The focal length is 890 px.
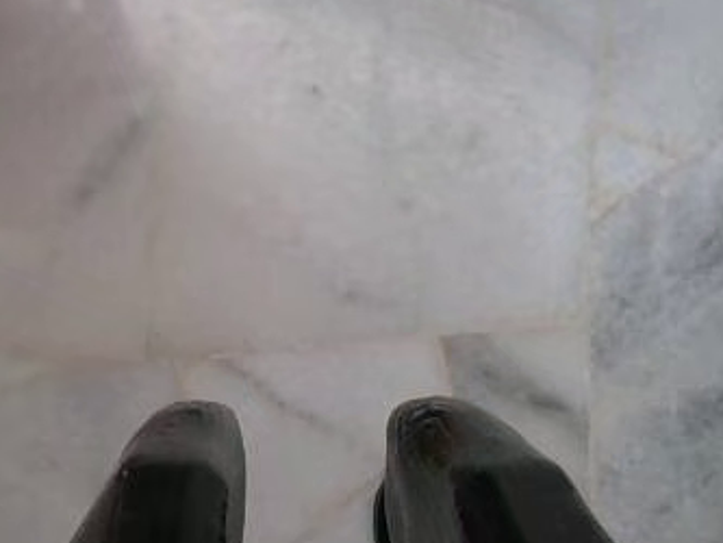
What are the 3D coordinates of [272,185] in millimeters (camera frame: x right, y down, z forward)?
(-67, -63, 676)

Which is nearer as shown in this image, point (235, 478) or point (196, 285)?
point (235, 478)

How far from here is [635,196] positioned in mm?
677

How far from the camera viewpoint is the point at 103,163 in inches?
26.76

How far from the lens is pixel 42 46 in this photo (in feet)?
2.282

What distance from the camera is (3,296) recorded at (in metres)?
0.664

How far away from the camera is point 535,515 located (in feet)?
0.233

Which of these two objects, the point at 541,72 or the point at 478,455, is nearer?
the point at 478,455

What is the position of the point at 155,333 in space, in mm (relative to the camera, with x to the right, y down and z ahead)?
(-155, 47, 658)

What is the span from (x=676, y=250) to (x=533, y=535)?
63.9 centimetres

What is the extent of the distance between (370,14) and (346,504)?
0.368 m

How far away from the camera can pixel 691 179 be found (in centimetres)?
67.9

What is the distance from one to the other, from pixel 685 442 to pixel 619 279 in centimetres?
12.5

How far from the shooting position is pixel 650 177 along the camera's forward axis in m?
0.679

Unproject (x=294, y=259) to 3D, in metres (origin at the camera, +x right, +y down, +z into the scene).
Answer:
(-0.050, -0.007, 0.667)

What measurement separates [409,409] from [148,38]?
65.2cm

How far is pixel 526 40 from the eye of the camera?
27.28 inches

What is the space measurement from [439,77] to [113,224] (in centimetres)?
26.8

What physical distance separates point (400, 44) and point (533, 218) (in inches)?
6.44

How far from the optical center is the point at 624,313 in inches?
26.13

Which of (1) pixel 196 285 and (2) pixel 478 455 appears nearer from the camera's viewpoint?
(2) pixel 478 455
